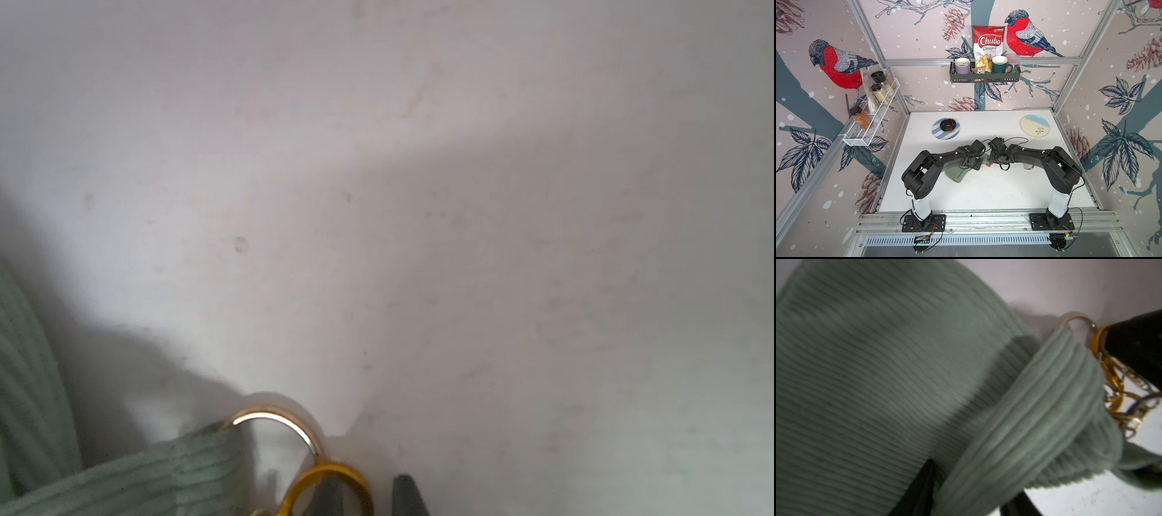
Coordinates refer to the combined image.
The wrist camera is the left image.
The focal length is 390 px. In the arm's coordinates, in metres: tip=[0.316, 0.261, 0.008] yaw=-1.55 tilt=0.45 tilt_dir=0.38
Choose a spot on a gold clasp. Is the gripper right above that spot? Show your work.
Gold clasp: at (364, 497)
Going straight down, the gripper lands at: (367, 496)
Gap right in the picture ≈ 0.000 m
Gap up in the picture ≈ 0.002 m
Picture right, in the arm's axes = (cos(yaw), sin(yaw)) = (cos(-1.55), sin(-1.55)) = (0.021, -1.000)
Picture up, in the arm's axes = (-sin(yaw), cos(yaw)) = (1.000, 0.021)
Move = gap right × picture right + gap up × picture up = 0.000 × (0.021, -1.000) + 0.002 × (1.000, 0.021) = (0.002, 0.000) m
New position = tip + move = (0.316, 0.261) + (0.002, 0.000) = (0.318, 0.261) m
Distance to move = √(0.002² + 0.000²) = 0.002 m
Lined up (within 0.02 m)? 0.002 < 0.02, so yes
